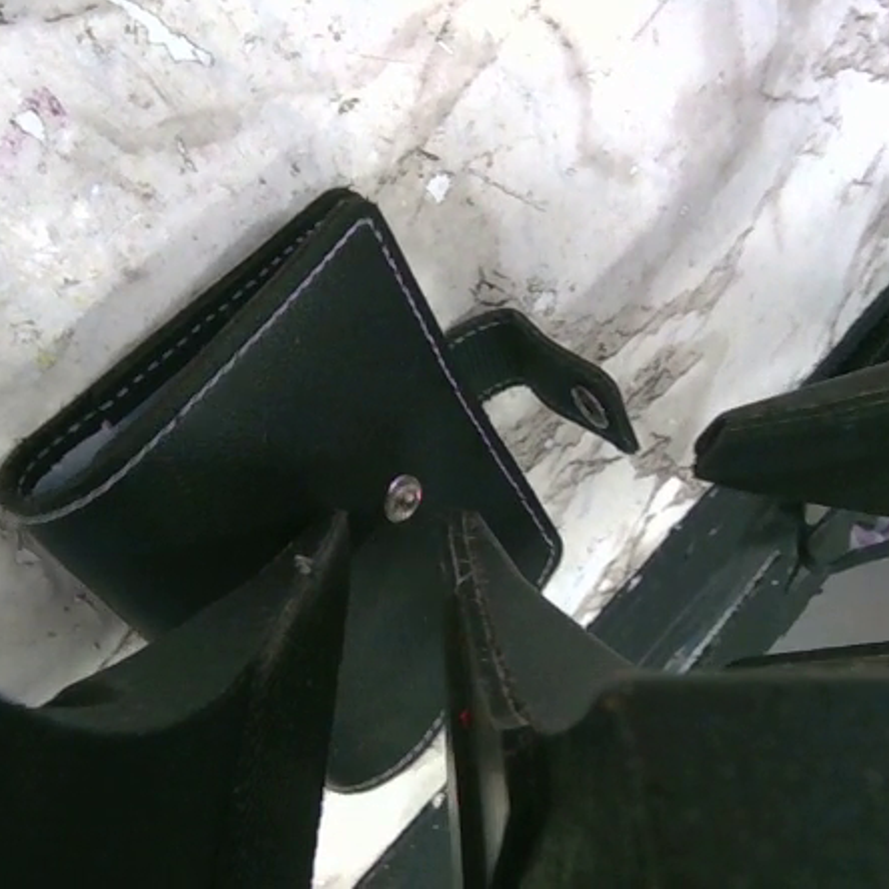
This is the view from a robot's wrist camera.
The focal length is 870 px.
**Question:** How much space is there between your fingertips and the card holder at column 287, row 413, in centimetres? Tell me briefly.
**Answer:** Roughly 2.8 cm.

